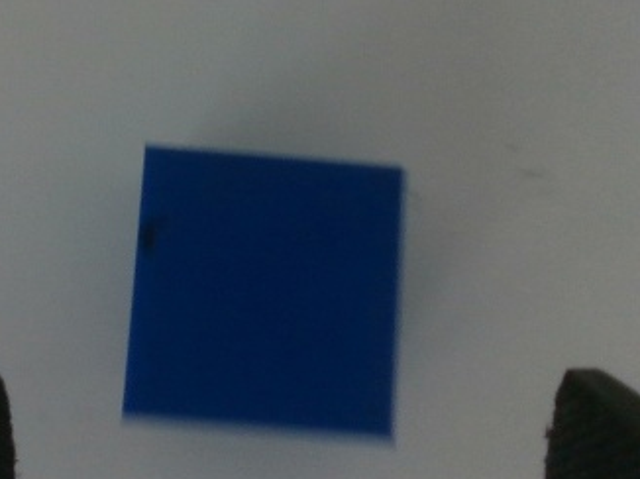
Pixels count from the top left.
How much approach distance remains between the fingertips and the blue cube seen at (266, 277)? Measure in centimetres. ~4.8 cm
